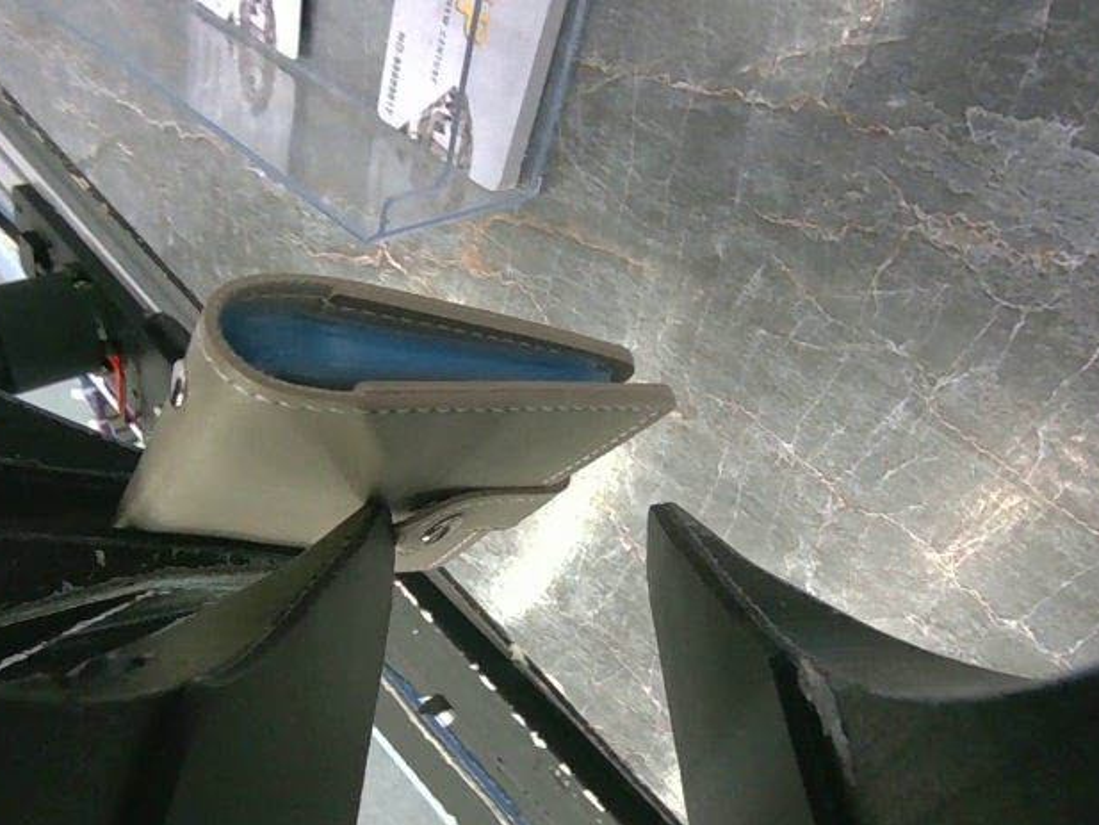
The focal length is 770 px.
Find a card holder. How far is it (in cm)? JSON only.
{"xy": [362, 392], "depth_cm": 10.2}
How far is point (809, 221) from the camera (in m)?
0.183
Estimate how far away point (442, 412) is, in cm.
10.9
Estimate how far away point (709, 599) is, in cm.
9.7
